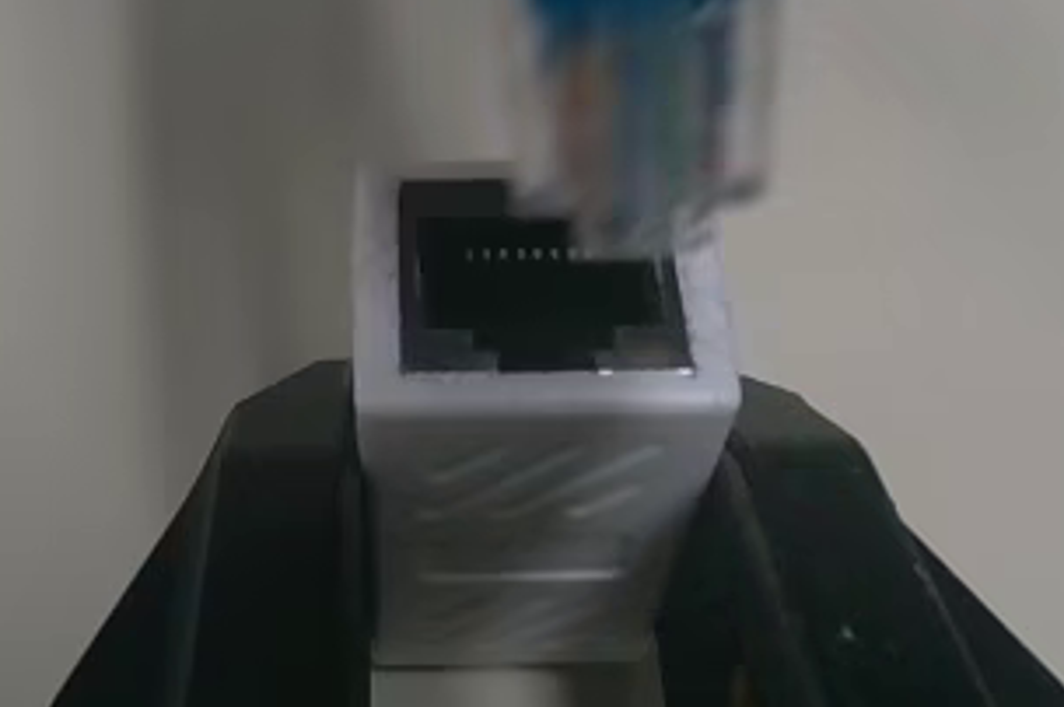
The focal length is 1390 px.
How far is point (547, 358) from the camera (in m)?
0.075
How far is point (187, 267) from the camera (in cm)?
11.7
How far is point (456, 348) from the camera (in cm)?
7.5
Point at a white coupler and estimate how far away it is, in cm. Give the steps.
Position in the image: (537, 383)
Edge pixels: (357, 420), (738, 410)
Span in pixels = √((738 − 357)² + (420 − 410)²) = 381 px
Actual span ≈ 2.0 cm
Distance = focal length × actual span / span in pixels = 1390 × 2.0 / 381 = 7.3 cm
